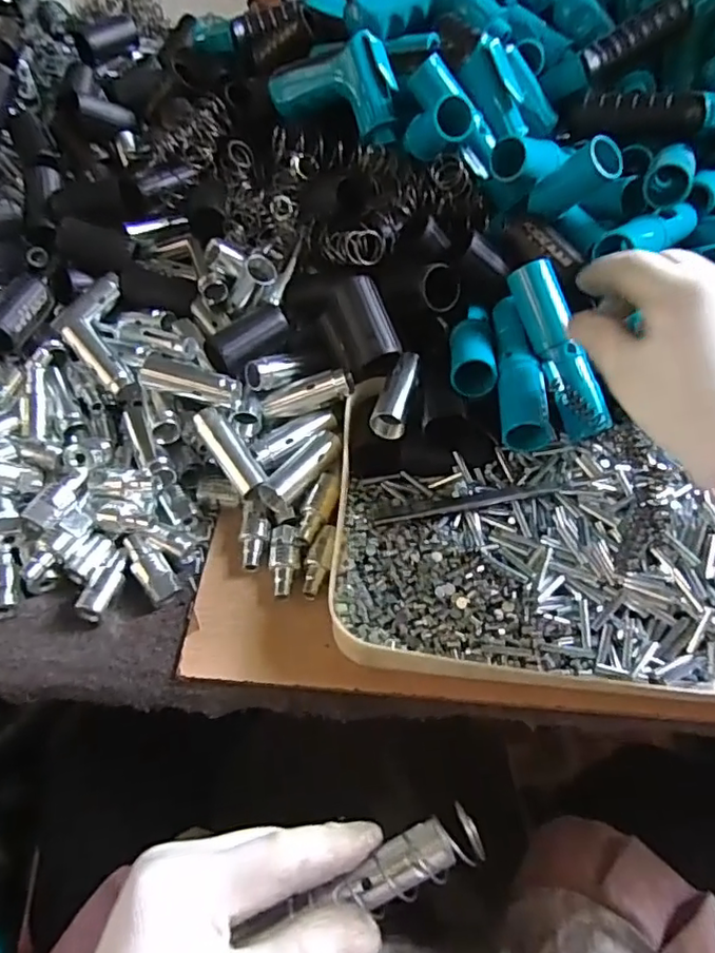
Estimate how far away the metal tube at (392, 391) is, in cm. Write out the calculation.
Opposite edges: (406, 352), (384, 440)
Actual span ≈ 6.6 cm
Span in the image = √((406 - 384)² + (440 - 352)²) = 91 px
Focal length ≈ 620 px
Distance = focal length × actual span / span in the image = 620 × 6.6 / 91 = 45.0 cm
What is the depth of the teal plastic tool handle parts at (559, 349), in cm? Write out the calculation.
Opposite edges: (525, 264), (593, 437)
Actual span ≈ 12.3 cm
Span in the image = √((593 - 525)² + (437 - 264)²) = 186 px
Distance = focal length × actual span / span in the image = 620 × 12.3 / 186 = 41.0 cm
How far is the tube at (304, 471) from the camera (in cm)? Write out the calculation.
Opposite edges: (337, 434), (266, 505)
Actual span ≈ 7.2 cm
Span in the image = √((337 - 266)² + (505 - 434)²) = 100 px
Distance = focal length × actual span / span in the image = 620 × 7.2 / 100 = 44.6 cm
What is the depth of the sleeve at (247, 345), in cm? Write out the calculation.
Opposite edges: (212, 364), (286, 317)
Actual span ≈ 6.8 cm
Span in the image = √((286 - 212)² + (364 - 317)²) = 88 px
Distance = focal length × actual span / span in the image = 620 × 6.8 / 88 = 47.9 cm
